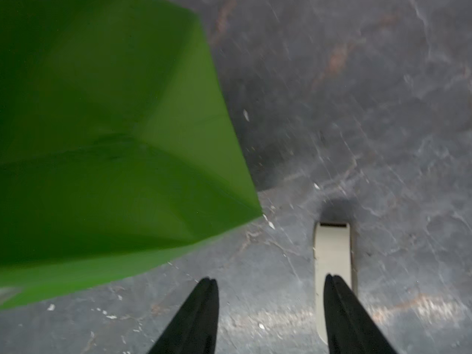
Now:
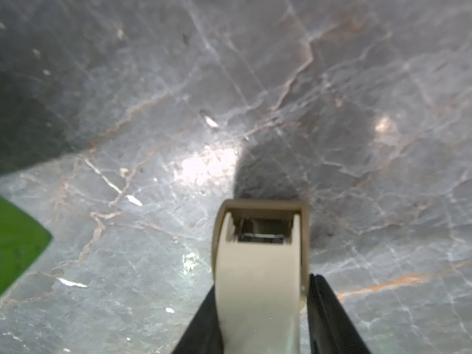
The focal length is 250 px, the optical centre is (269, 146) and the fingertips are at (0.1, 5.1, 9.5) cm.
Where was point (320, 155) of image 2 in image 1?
[361, 204]
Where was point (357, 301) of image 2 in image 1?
[393, 319]
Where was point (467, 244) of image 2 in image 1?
[447, 266]
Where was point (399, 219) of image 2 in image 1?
[404, 245]
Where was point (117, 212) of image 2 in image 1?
[260, 232]
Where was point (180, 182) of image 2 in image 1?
[296, 215]
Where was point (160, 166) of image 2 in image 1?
[290, 206]
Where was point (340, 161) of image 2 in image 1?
[370, 207]
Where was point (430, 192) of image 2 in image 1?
[415, 227]
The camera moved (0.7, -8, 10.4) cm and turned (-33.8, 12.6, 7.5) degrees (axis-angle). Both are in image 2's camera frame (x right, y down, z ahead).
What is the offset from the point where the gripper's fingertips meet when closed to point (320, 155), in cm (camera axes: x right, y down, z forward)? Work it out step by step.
Match in image 1: (361, 204)
Lens distortion: small, but non-square pixels can throw off triangulation
Depth by eye ≈ 7.6 cm
Right of the camera = (x - centre x) × depth / focal length = (320 - 269) × 7.6 / 250 = 1.6 cm
Down from the camera = (y - centre y) × depth / focal length = (155 - 146) × 7.6 / 250 = 0.3 cm
From the fingertips = (right, down, depth) - fingertips = (1.6, 0.3, 7.6) - (0.1, 5.1, 9.5) = (1.5, -4.8, -1.9) cm
Between the fingers? no
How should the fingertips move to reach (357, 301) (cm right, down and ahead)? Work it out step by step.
Match in image 1: (393, 319)
Lens distortion: small
With the camera's turn undone = (393, 319) rotated by (33.8, -12.6, -7.5) degrees = (323, 135)
Parallax in y = 135 - 301 = -166 px
Pixels from centre = 135 - 146 = -11 px
Depth = (focal length × move down - pixels from centre × move ahead) / parallax = (250 × (-8) - (-11) × 10.4) / (-166) = (-2000 - (-114.4)) / (-166) = -1885.6 / (-166) = 11.4 cm
Right of the camera ≈ 4.0 cm
Down from the camera ≈ 6.6 cm
From the fingertips = (right, down, depth) - fingertips = (4.0, 6.6, 11.4) - (0.1, 5.1, 9.5) = (3.9, 1.5, 1.9) cm
Between the fingers? no
